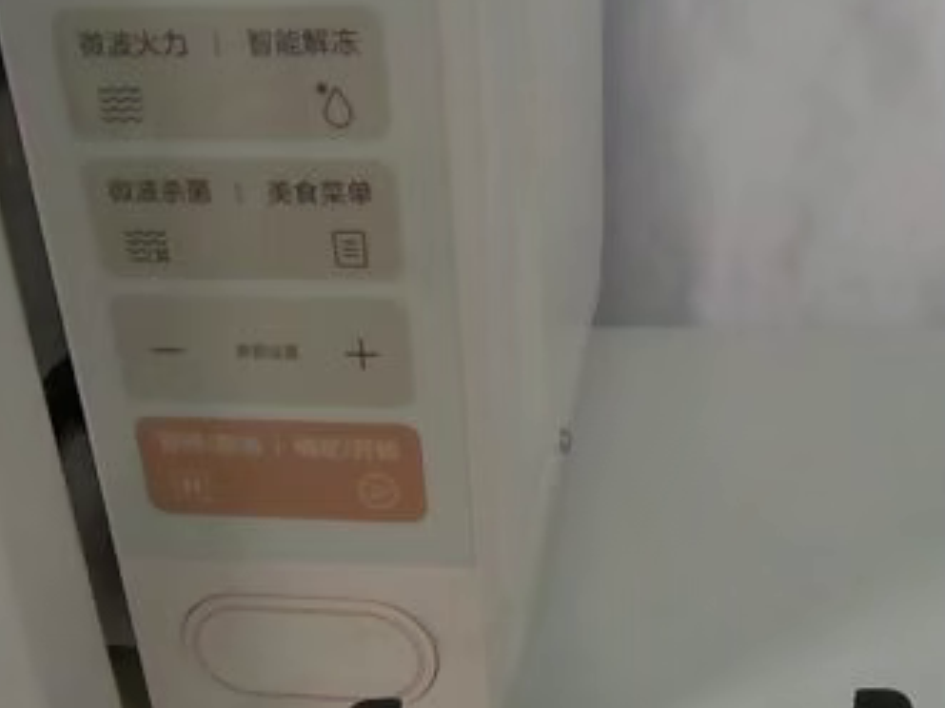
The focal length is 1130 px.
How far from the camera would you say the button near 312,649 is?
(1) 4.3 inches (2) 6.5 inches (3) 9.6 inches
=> (3) 9.6 inches
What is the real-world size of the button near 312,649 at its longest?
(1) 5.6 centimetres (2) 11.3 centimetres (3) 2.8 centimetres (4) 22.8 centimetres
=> (1) 5.6 centimetres
